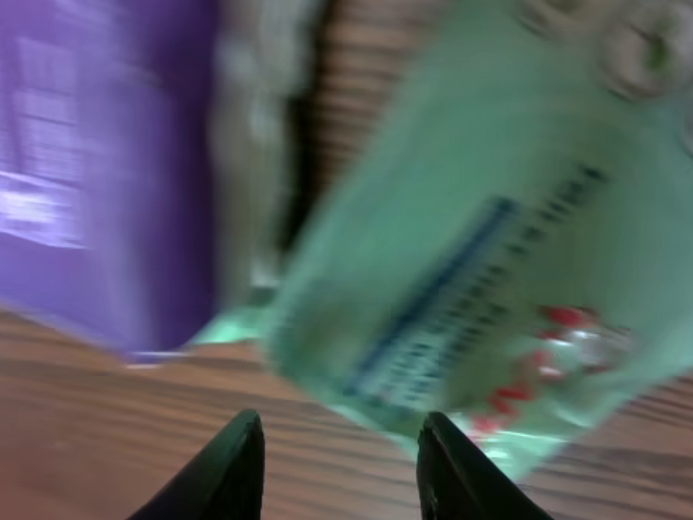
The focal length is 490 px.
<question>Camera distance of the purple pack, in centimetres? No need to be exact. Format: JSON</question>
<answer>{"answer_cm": 7}</answer>
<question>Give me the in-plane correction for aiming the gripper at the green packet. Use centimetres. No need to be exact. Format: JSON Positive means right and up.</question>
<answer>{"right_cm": 4, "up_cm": 4}</answer>
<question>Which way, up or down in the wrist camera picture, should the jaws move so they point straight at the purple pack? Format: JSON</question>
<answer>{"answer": "up"}</answer>
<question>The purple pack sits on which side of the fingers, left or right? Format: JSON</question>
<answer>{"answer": "left"}</answer>
